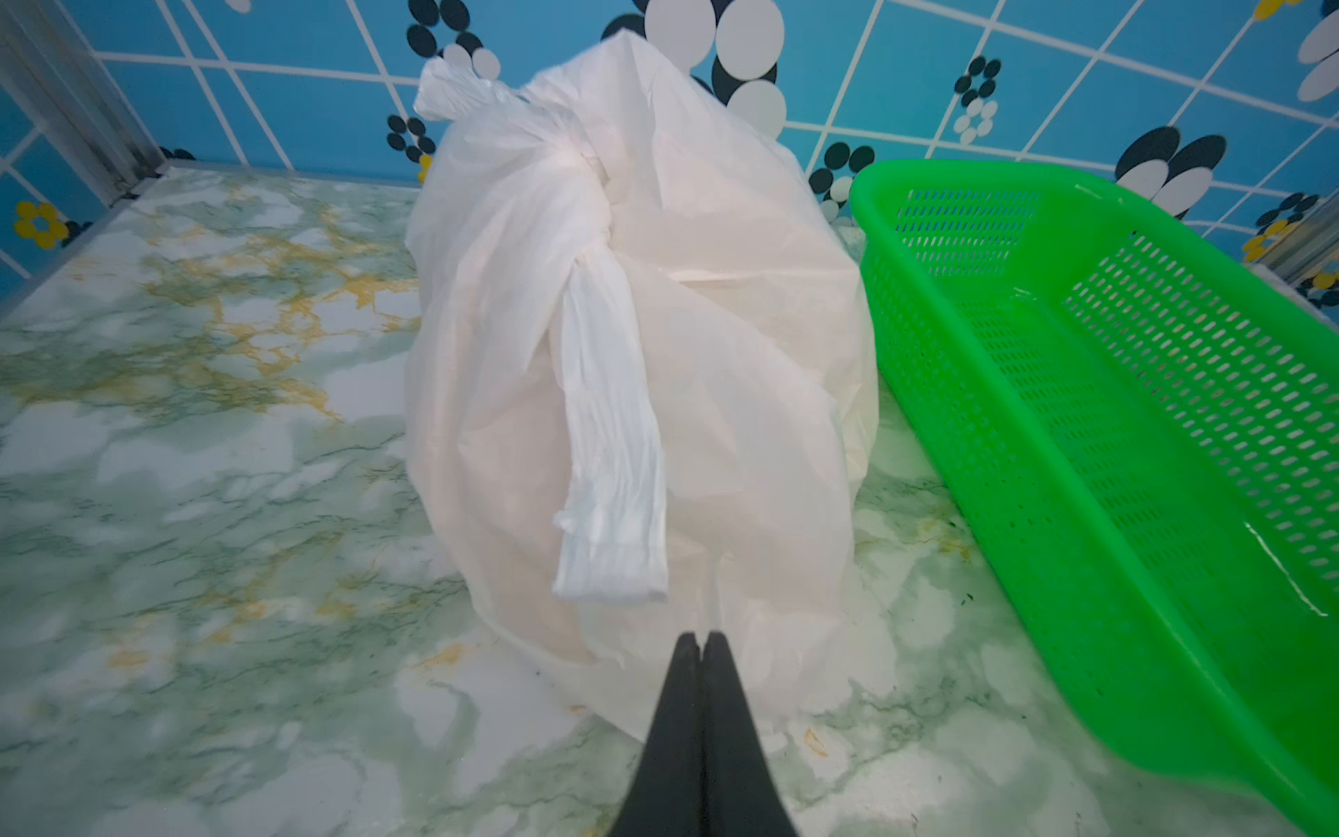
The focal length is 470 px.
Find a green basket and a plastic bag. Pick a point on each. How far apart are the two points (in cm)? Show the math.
Green basket: pixel (1113, 385), depth ≈ 37.0 cm
Plastic bag: pixel (597, 210), depth ≈ 16.8 cm
Difference across the image ≈ 36.9 cm
Depth difference = 37.0 − 16.8 = 20.2 cm
Straight-line distance = √(difference across the image² + depth difference²) = √(36.9² + 20.2²) = 42.1 cm
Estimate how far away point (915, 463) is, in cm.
30.3
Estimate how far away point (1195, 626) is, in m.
0.26
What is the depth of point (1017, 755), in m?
0.21
